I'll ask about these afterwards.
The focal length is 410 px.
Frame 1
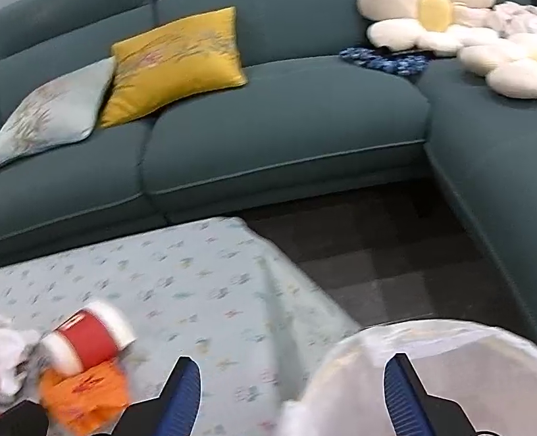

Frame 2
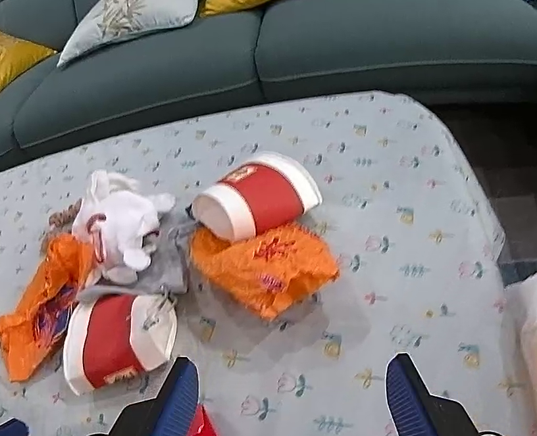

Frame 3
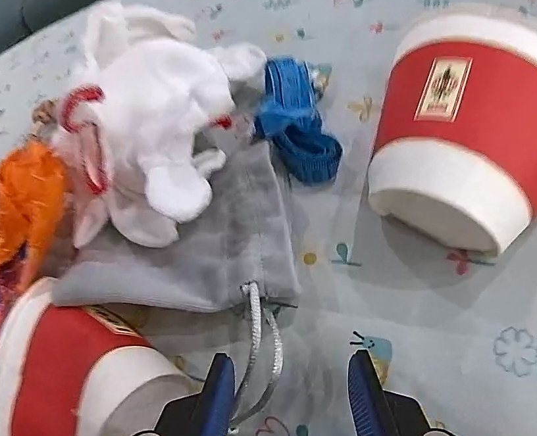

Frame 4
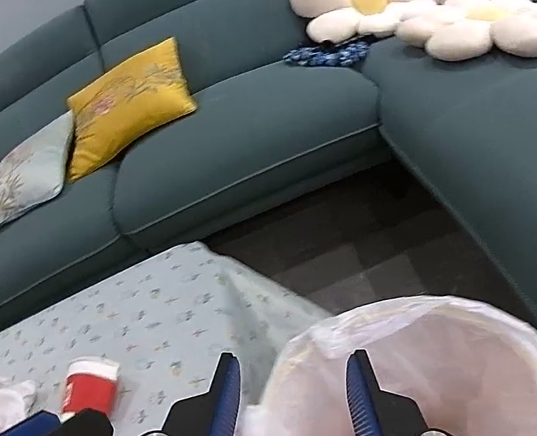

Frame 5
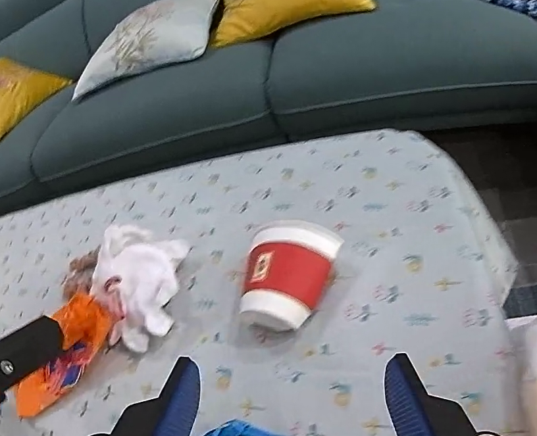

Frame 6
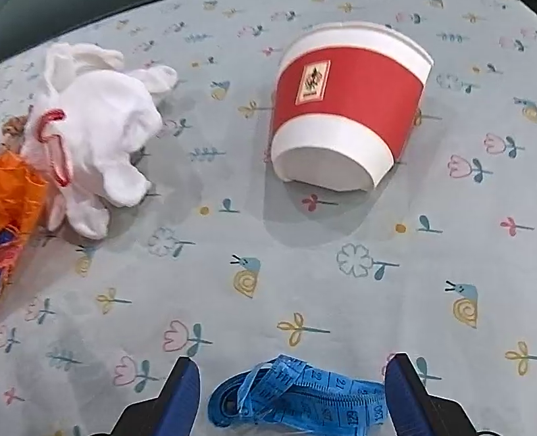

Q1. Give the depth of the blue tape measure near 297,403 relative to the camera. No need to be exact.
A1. Around 0.14 metres.

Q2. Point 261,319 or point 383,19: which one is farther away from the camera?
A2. Point 383,19.

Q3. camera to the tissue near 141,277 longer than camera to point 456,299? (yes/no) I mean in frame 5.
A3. Yes.

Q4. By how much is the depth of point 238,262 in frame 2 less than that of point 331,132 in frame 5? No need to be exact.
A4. 0.63 metres.

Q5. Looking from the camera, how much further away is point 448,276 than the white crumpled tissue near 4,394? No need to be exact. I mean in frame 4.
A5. Around 0.49 metres.

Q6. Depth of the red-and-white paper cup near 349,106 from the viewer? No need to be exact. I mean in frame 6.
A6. Around 0.18 metres.

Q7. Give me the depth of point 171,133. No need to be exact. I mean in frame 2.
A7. Around 0.52 metres.

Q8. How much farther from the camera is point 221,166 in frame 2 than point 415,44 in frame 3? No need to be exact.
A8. 0.30 metres.

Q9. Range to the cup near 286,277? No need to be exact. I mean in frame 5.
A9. Around 0.33 metres.

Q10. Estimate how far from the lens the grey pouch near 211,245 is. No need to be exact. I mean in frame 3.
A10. Around 0.15 metres.

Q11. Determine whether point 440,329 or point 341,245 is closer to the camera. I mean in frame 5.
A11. Point 440,329.

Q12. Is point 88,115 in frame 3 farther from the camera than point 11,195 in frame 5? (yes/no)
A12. No.

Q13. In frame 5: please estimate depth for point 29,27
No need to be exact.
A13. Around 1.38 metres.

